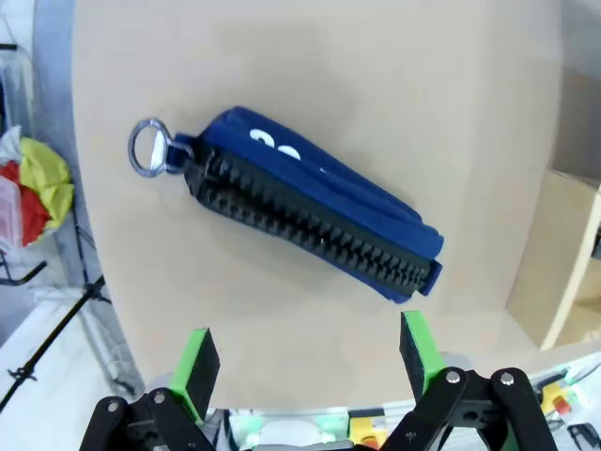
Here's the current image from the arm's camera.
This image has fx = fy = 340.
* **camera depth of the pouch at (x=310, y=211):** 0.203 metres
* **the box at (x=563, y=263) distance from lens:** 0.272 metres
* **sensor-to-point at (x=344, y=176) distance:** 0.231 metres
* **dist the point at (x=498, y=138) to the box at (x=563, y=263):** 0.145 metres
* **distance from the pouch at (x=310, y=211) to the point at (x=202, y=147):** 0.081 metres
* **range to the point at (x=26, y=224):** 1.009 metres
